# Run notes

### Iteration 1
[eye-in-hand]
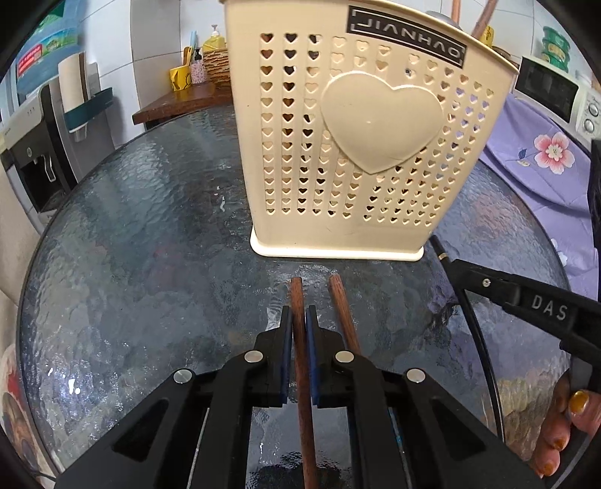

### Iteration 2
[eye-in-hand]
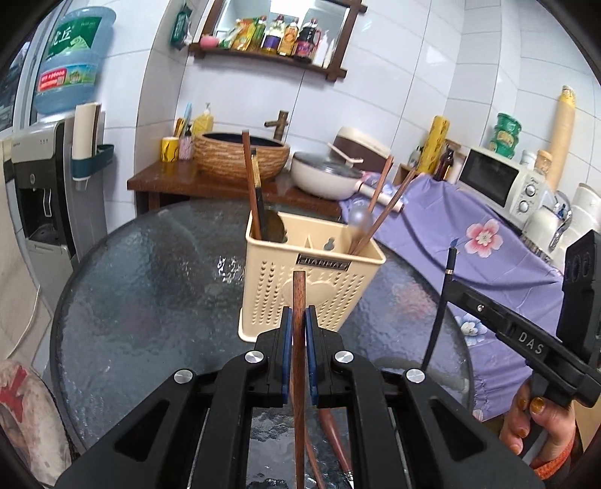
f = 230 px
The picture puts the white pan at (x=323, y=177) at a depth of 75.9 centimeters.
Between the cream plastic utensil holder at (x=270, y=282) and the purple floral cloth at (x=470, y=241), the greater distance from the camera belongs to the purple floral cloth.
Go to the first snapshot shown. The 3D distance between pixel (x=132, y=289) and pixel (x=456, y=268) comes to 23.3 centimeters.
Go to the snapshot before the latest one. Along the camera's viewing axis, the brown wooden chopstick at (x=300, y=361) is 11.1 centimeters out.
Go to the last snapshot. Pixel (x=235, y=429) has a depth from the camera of 4.8 centimeters.
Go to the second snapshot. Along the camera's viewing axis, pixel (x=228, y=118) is 95.0 centimeters out.
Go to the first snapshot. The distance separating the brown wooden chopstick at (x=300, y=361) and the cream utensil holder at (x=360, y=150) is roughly 10.8 centimeters.
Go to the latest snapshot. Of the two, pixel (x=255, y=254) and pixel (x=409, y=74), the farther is pixel (x=409, y=74).
